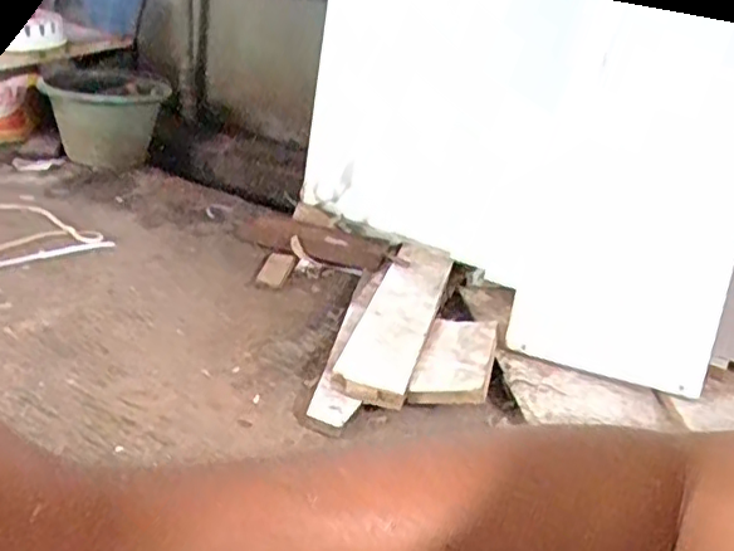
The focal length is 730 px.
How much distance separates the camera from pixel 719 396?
0.956 metres

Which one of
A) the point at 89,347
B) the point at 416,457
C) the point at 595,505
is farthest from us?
the point at 89,347

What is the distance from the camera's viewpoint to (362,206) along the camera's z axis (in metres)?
1.359

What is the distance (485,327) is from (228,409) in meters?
0.374

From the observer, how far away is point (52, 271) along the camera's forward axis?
112.9 centimetres

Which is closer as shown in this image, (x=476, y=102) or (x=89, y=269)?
(x=476, y=102)

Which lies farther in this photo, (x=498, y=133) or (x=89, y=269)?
(x=89, y=269)

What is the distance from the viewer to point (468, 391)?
2.813 ft

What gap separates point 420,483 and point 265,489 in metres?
0.632

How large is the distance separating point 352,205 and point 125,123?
0.521 meters

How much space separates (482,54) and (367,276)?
0.404 metres

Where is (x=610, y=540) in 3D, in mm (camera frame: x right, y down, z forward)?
(95, 103, 283)

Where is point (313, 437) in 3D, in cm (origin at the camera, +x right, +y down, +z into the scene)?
(-6.1, 18.5, 83.5)

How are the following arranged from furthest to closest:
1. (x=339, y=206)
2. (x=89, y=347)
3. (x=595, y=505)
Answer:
1. (x=339, y=206)
2. (x=89, y=347)
3. (x=595, y=505)

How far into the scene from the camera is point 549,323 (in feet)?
3.157

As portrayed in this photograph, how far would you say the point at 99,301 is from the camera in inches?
41.92

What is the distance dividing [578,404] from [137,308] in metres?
0.625

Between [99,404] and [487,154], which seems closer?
[99,404]

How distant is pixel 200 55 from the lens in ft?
5.393

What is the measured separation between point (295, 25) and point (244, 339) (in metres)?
0.710

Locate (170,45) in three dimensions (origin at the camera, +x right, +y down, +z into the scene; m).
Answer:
(-0.444, -0.518, 1.642)

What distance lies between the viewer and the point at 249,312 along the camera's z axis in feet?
3.528

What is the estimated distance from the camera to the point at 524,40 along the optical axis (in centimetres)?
80.9
